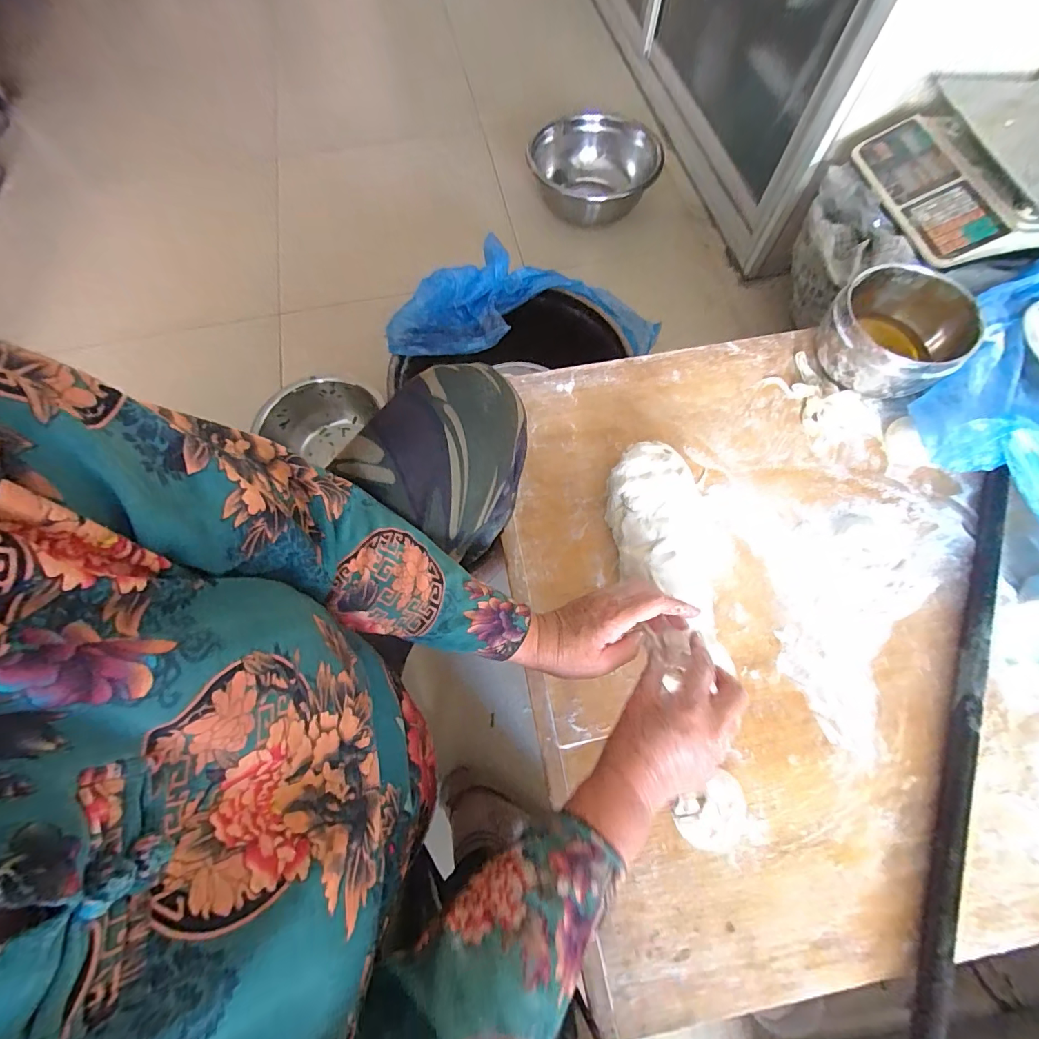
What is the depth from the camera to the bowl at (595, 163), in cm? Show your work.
Edges: (527, 164), (664, 164)
Actual span parallel to the image plane ≈ 34.4 cm
Span in the image = 664 − 527 = 137 px
Focal length ≈ 440 px
Distance = focal length × actual span / span in the image = 440 × 34.4 / 137 = 110.5 cm
